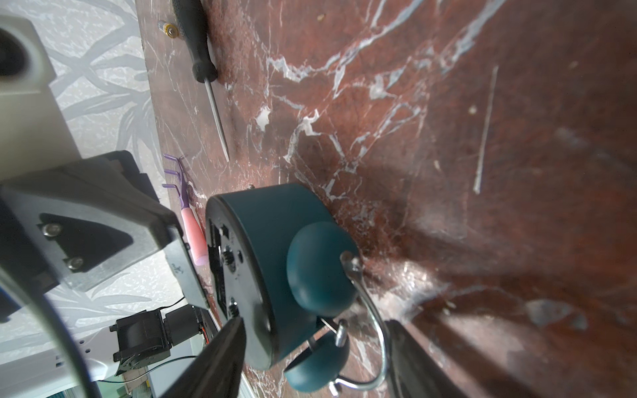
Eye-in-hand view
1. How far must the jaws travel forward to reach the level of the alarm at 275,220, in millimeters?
approx. 27 mm
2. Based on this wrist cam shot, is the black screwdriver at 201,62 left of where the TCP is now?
yes
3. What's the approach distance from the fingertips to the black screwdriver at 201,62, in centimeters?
approx. 17.1 cm
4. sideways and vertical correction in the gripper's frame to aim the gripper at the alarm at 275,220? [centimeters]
left: 1.7 cm, up: 3.3 cm
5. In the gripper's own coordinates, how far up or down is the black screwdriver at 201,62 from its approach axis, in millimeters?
up: 102 mm
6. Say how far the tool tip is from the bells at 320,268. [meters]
approx. 0.030 m
